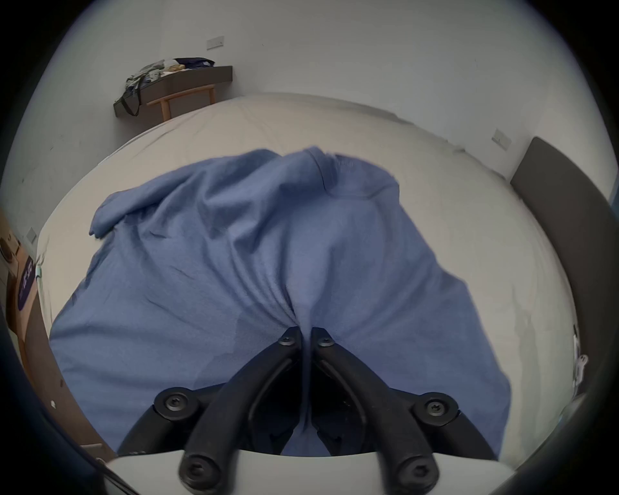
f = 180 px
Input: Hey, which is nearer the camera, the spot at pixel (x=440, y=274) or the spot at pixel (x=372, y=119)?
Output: the spot at pixel (x=440, y=274)
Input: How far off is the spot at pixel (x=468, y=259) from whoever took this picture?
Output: 7.3 inches
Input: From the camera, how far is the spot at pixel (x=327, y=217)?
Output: 6.7 inches
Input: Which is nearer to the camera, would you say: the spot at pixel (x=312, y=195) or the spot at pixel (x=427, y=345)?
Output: the spot at pixel (x=427, y=345)
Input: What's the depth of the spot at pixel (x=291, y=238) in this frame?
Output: 6.0 inches
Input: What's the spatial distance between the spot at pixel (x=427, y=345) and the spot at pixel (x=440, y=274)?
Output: 3.0 inches
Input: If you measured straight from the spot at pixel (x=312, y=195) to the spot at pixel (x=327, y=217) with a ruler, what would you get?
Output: 1.3 inches
